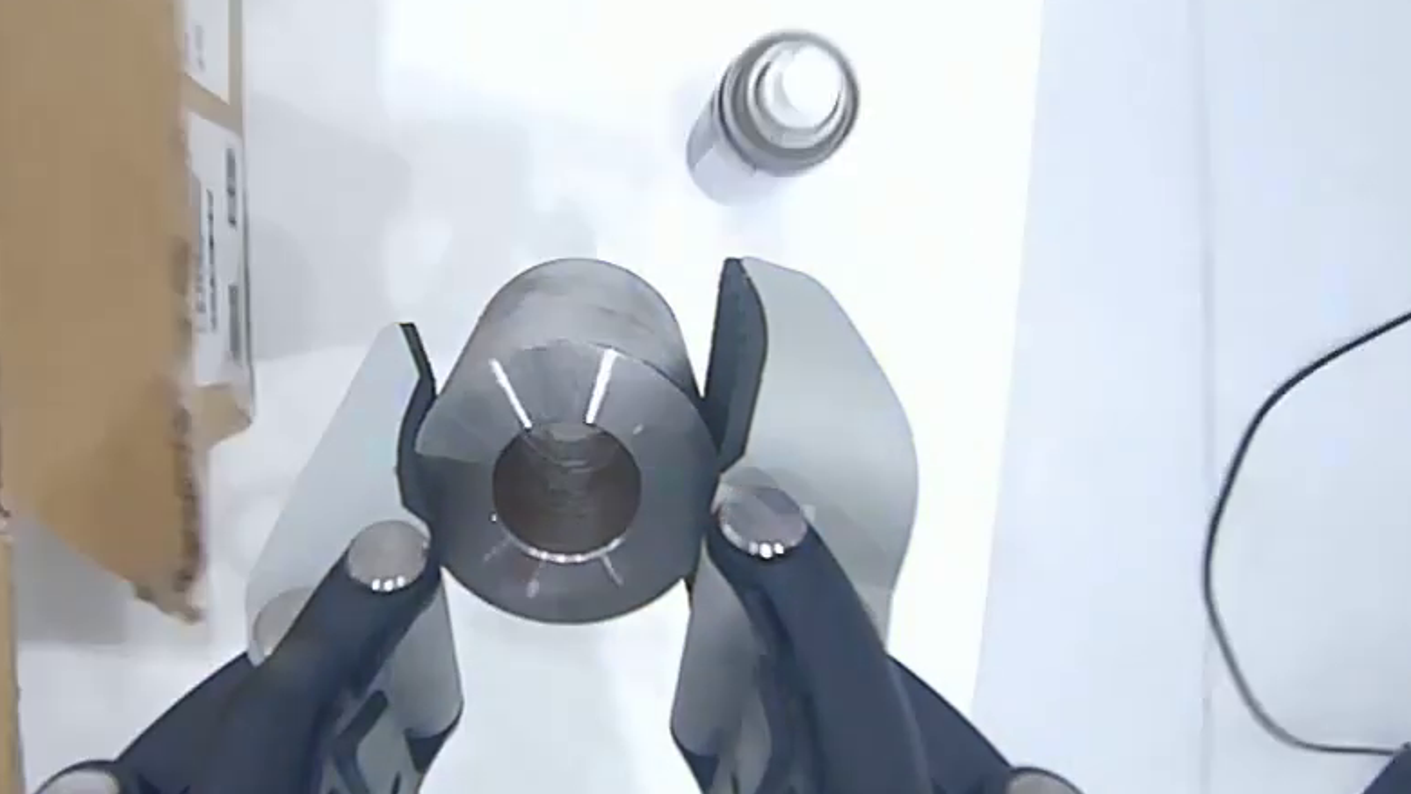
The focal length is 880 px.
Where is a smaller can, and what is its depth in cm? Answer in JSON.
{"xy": [776, 111], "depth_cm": 26.8}
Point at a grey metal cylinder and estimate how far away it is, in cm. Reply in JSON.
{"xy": [565, 496], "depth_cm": 10.9}
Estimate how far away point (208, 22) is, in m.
0.318
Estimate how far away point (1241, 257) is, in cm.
96.4
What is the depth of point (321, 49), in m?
0.368
